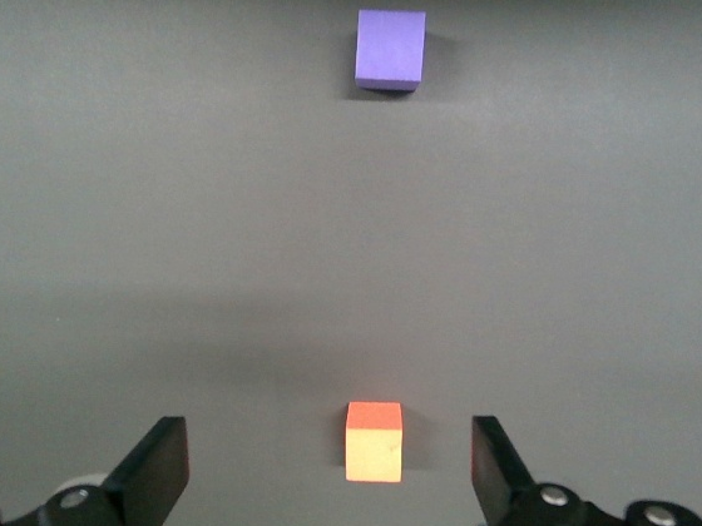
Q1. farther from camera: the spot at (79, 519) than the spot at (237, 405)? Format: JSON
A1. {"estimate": false}

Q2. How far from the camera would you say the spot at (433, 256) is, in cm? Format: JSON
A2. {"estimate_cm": 53.3}

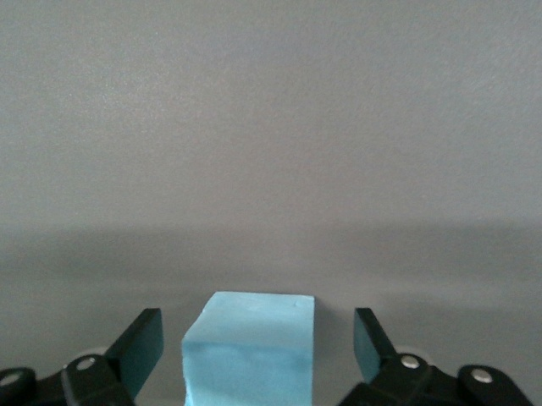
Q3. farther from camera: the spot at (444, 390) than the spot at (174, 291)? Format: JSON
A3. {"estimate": false}

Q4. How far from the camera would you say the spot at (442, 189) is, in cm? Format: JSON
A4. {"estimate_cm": 18.9}

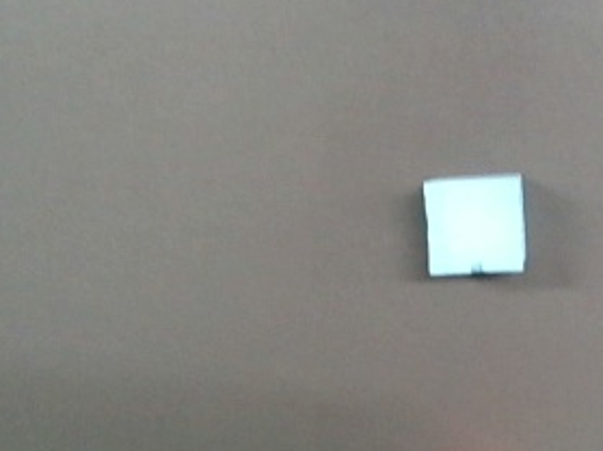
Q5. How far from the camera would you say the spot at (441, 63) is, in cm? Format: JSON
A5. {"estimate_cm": 57.6}

